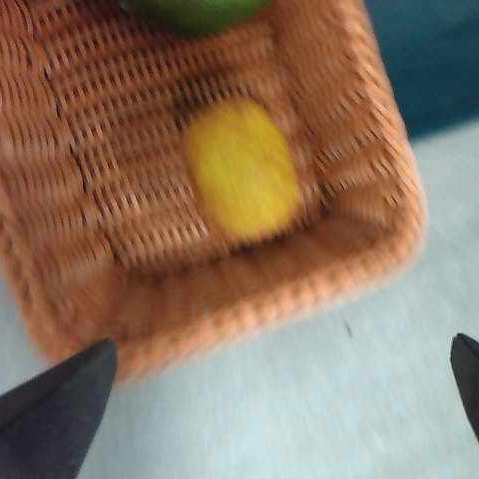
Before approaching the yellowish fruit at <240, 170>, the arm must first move twenty-three millimetres left and twenty-five millimetres up.
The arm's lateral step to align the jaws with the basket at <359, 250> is thirty-seven millimetres right.
